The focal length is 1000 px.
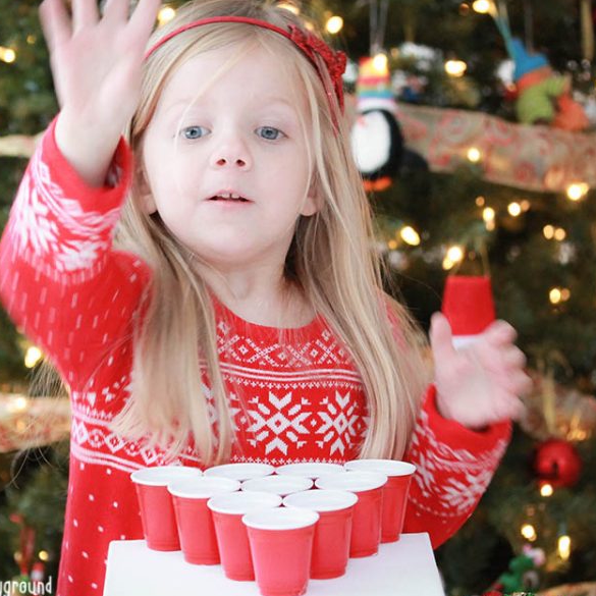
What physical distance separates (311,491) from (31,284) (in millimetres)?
301

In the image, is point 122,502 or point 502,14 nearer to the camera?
point 122,502

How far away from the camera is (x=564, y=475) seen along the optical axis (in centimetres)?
221

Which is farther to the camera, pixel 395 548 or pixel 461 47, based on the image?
pixel 461 47

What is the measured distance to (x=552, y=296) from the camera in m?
2.35

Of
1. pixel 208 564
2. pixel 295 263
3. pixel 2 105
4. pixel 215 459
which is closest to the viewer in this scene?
pixel 208 564

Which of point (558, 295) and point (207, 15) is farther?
point (558, 295)

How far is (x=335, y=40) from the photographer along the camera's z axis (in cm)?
218

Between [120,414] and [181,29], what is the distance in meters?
0.40

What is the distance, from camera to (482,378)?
913mm

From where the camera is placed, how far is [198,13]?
1052 mm

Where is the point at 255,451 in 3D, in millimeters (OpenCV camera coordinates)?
(-41, 147, 957)

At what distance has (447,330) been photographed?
0.89 m

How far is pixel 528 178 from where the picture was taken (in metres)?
2.21

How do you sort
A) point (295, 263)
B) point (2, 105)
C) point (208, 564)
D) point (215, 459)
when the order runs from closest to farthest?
point (208, 564) → point (215, 459) → point (295, 263) → point (2, 105)

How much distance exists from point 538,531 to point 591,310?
0.57 m

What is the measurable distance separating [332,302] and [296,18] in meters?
0.32

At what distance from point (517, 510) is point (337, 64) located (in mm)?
1303

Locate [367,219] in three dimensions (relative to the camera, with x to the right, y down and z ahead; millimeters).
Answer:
(82, -93, 1180)

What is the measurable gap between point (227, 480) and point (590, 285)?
1.86 meters

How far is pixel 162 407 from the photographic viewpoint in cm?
92

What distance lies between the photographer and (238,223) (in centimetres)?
94

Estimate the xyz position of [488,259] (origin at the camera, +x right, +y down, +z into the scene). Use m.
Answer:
(0.45, -0.09, 2.38)
